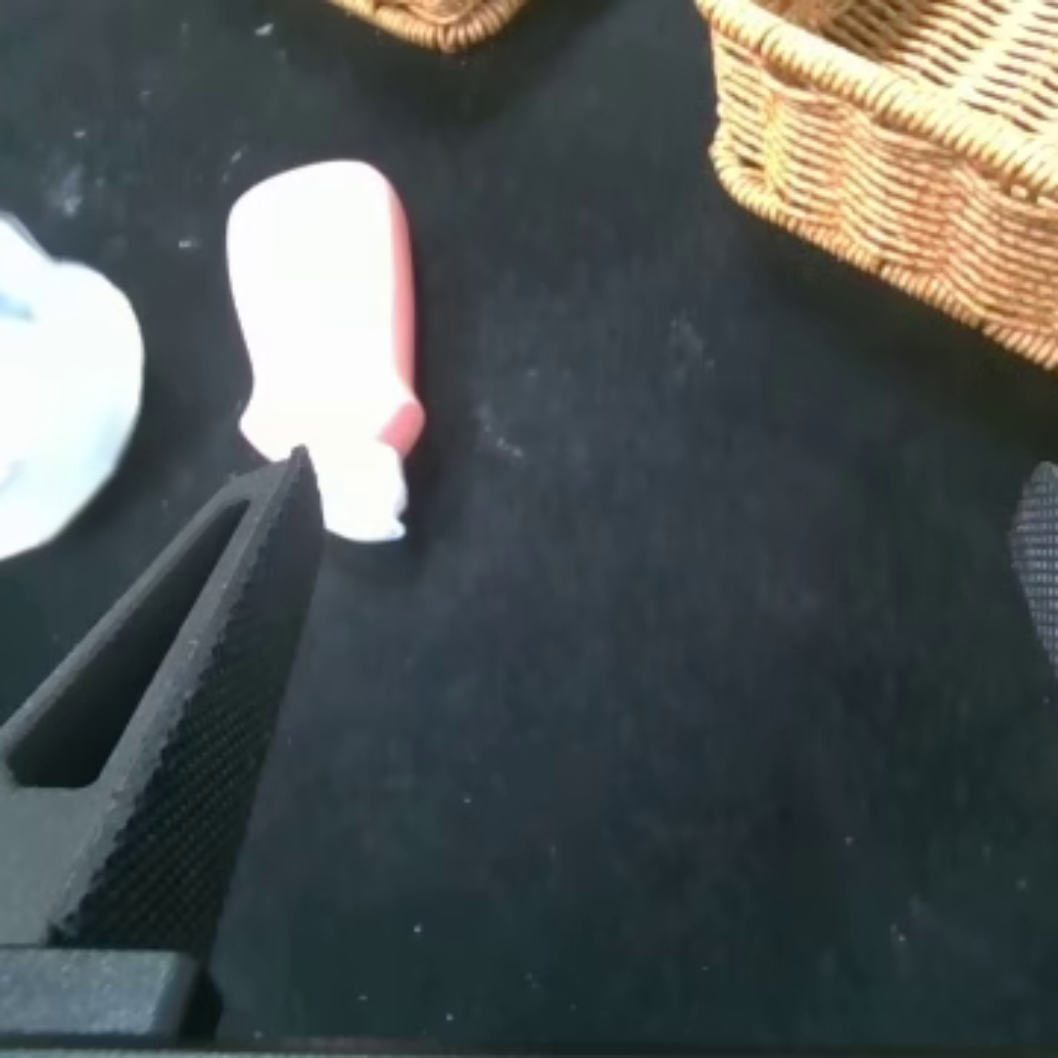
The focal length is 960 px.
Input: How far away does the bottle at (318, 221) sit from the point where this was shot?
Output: 27.9 centimetres.
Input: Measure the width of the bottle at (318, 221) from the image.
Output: 4.8 centimetres.
